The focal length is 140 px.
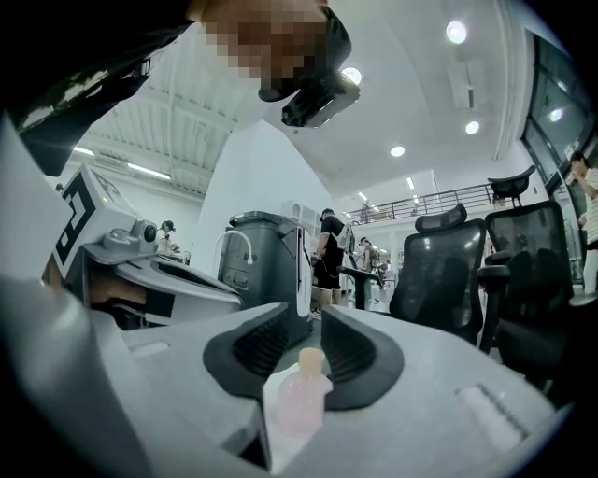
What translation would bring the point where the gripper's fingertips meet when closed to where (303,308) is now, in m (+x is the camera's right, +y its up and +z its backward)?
(0.027, -0.558, -1.018)

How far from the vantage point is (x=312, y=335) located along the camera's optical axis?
3.870ft

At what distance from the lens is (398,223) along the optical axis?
15.001 feet

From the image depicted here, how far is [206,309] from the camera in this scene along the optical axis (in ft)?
0.327

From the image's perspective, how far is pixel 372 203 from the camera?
7786 millimetres

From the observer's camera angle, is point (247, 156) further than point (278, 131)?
No

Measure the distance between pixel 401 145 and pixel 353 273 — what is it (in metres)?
6.079

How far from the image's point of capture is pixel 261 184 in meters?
2.377

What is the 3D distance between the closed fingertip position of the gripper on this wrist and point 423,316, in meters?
0.857

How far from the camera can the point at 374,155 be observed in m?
4.962

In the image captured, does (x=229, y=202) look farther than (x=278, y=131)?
No

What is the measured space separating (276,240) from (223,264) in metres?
0.586

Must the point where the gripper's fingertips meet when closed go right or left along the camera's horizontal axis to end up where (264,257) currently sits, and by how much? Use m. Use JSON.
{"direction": "left", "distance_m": 0.236}

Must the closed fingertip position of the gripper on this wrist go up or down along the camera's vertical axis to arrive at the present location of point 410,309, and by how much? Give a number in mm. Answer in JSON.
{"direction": "down", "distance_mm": 348}

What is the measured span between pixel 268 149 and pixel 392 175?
5.716 metres

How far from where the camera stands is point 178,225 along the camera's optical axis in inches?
135.37

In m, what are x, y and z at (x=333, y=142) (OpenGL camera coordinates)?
(1.242, 3.637, -4.818)

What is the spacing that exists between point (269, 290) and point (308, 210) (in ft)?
7.192

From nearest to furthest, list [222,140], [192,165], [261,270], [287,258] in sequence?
1. [261,270]
2. [287,258]
3. [222,140]
4. [192,165]

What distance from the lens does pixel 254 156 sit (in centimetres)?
228.6

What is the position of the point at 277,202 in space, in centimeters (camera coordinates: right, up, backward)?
(-43.5, 65.6, -263.8)

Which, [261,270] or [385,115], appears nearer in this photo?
[261,270]

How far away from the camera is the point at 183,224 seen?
352.0cm

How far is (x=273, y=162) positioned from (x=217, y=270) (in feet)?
7.544

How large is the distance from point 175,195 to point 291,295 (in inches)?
181.62

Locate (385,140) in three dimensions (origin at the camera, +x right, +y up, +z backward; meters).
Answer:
(3.087, 3.513, -4.145)

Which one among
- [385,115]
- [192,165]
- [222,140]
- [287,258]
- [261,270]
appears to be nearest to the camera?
[261,270]
